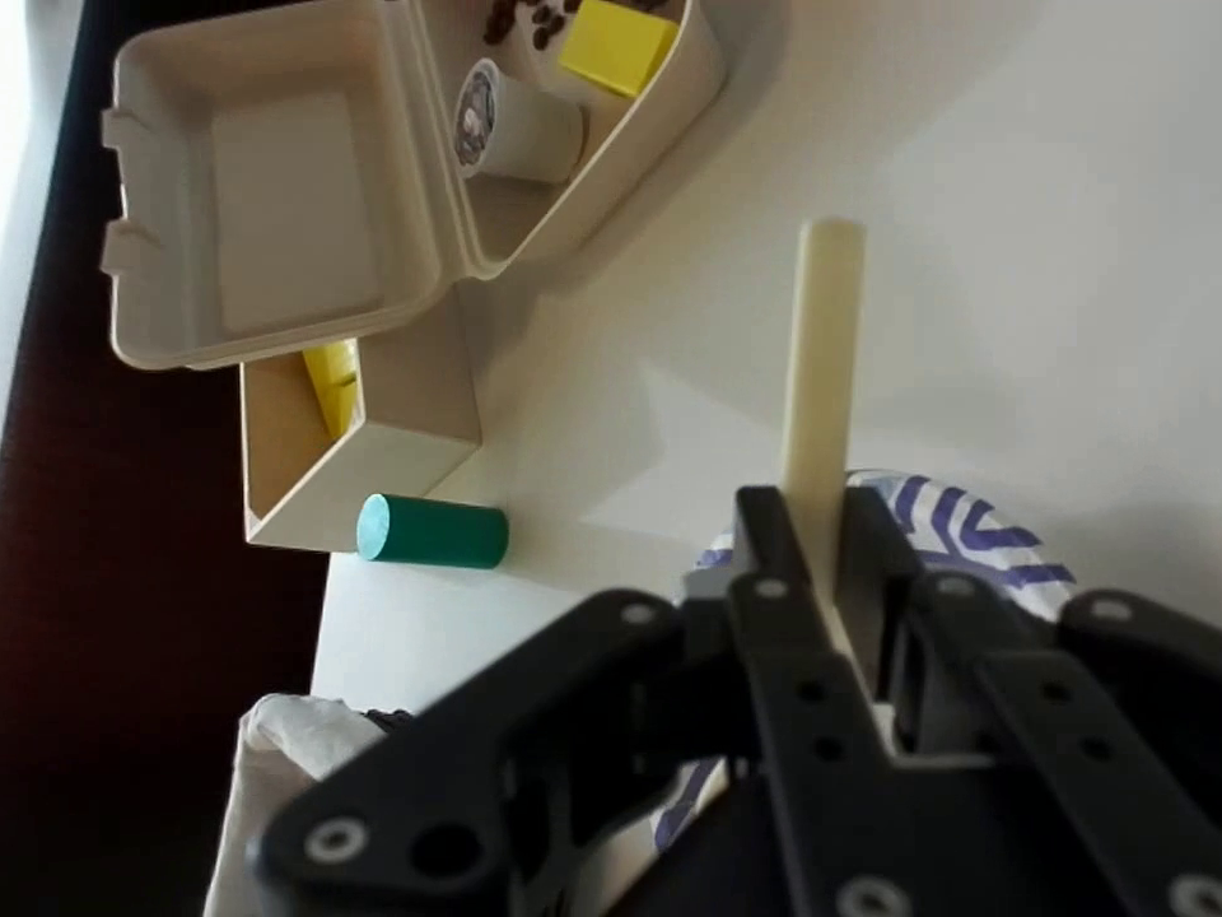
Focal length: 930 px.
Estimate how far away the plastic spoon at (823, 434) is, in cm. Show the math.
True size ≈ 1.1 cm
Edge pixels: (786, 433), (850, 435)
Size in pixels = sqrt((850 - 786)^2 + (435 - 433)^2) = 64 px
Distance = focal length * true size / size in pixels = 930 * 1.1 / 64 = 16.0 cm
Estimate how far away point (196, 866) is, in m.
0.973
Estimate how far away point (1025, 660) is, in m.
0.104
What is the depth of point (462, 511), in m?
0.416
